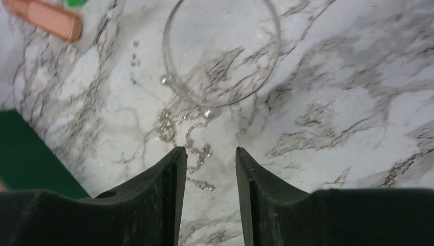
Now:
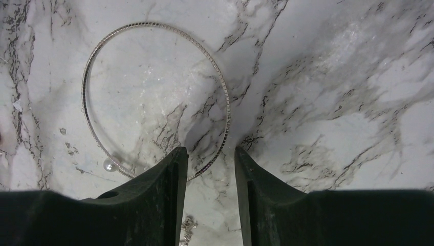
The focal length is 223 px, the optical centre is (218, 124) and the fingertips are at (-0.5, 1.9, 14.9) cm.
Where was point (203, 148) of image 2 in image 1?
[243, 86]
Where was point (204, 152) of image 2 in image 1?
[242, 90]
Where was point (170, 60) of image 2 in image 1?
[245, 12]
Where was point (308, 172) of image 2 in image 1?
[315, 128]
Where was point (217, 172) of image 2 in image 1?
[246, 110]
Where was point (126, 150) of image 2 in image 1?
[180, 73]
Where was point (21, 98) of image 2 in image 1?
[116, 8]
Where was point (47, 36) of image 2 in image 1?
out of view
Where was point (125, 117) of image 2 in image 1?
[192, 46]
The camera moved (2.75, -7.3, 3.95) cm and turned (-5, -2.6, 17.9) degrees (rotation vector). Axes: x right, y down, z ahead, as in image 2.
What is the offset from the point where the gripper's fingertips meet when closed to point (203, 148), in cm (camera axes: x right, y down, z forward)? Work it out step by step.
Match in image 1: (243, 86)
Lens distortion: small
Without the rotation = (243, 86) rotated by (5, 2.6, -17.9) degrees = (237, 58)
Disparity in y = 58 - 148 = -90 px
Pixels from centre = 58 - 124 = -66 px
Depth = (focal length * move down - pixels from centre * move ahead) / disparity = (223 * (-7.3) - (-66) * 3.95) / (-90) = (-1627.9 - (-260.7)) / (-90) = -1367.2 / (-90) = 15.2 cm
Right of the camera = (x - centre x) * depth / focal length = (203 - 218) * 15.2 / 223 = -1.0 cm
Down from the camera = (y - centre y) * depth / focal length = (148 - 124) * 15.2 / 223 = 1.6 cm
From the fingertips = (right, down, depth) - fingertips = (-1.0, 1.6, 15.2) - (-0.5, 1.9, 14.9) = (-0.5, -0.3, 0.3) cm
Would closing now pinch that exact spot? yes
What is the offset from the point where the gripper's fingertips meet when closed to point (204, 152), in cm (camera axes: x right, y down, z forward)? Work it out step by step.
Match in image 1: (242, 90)
Lens distortion: small
Without the rotation = (242, 90) rotated by (5, 2.6, -17.9) degrees = (238, 62)
Disparity in y = 62 - 152 = -90 px
Pixels from centre = 62 - 124 = -62 px
Depth = (focal length * move down - pixels from centre * move ahead) / disparity = (223 * (-7.3) - (-62) * 3.95) / (-90) = (-1627.9 - (-244.9)) / (-90) = -1383 / (-90) = 15.4 cm
Right of the camera = (x - centre x) * depth / focal length = (204 - 218) * 15.4 / 223 = -1.0 cm
Down from the camera = (y - centre y) * depth / focal length = (152 - 124) * 15.4 / 223 = 1.9 cm
From the fingertips = (right, down, depth) - fingertips = (-1.0, 1.9, 15.4) - (-0.5, 1.9, 14.9) = (-0.5, 0.0, 0.5) cm
Would closing now pinch that exact spot? yes
